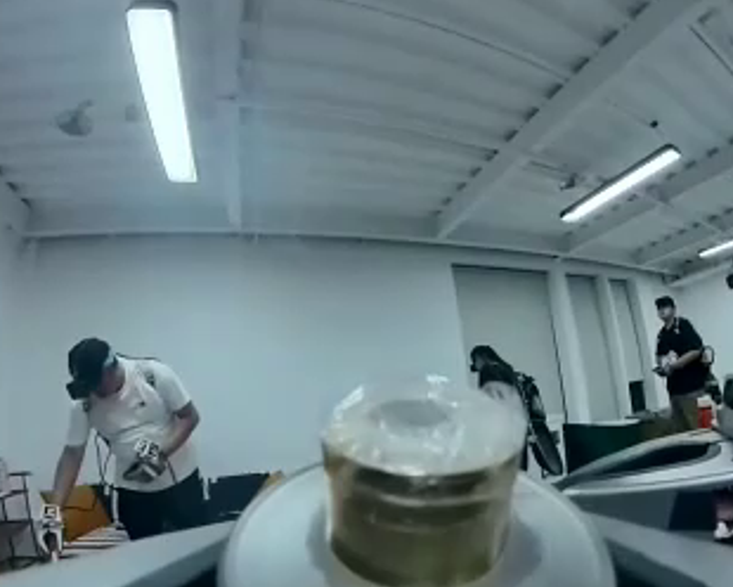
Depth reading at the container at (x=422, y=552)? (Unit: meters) 0.06 m
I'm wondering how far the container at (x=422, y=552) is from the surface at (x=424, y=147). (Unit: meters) 2.89 m
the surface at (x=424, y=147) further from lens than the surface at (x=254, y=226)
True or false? false
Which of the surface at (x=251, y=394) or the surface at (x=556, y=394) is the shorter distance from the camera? the surface at (x=251, y=394)
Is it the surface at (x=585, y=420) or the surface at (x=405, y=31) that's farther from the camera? the surface at (x=585, y=420)
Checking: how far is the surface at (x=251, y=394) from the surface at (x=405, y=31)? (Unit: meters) 2.79 m
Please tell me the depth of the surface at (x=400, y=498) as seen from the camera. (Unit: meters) 0.06 m
